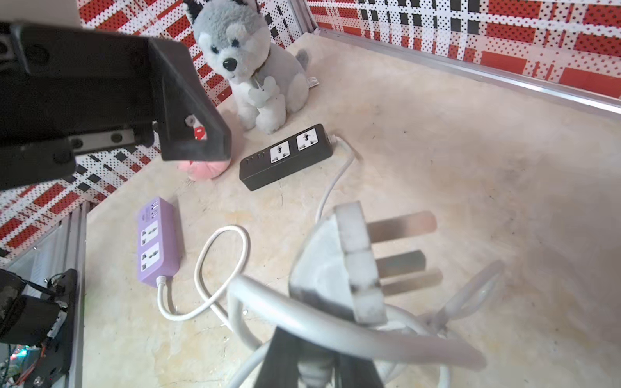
> Need depth of the black power strip at (285, 157) from the camera. Reply in plain English.
Close to 16.7 inches.
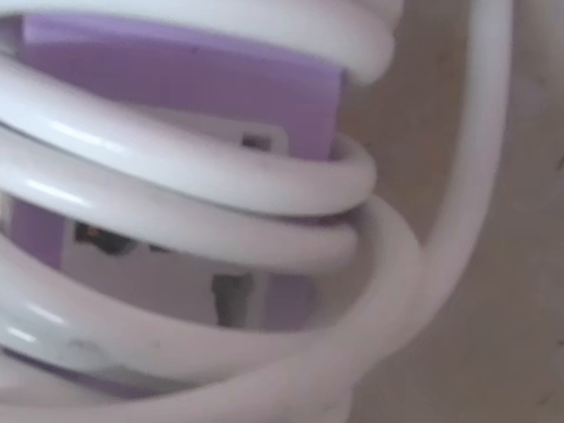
> Need depth of the spot at (494, 31) from the camera. Reply in plain English.
Close to 5.5 inches.
